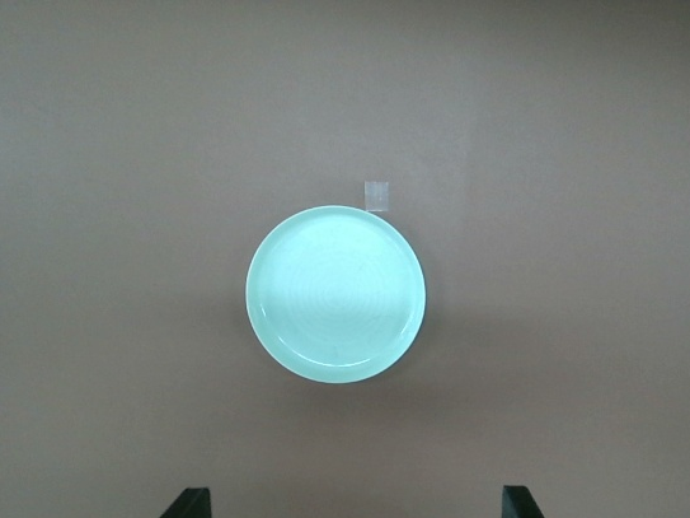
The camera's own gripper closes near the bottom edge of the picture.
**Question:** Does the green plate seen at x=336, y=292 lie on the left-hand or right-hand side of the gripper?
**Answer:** Left.

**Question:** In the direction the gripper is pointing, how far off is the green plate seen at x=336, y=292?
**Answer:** 36.5cm.

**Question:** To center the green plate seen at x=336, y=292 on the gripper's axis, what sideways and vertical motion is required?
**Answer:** Left 4.5cm / up 5.0cm.

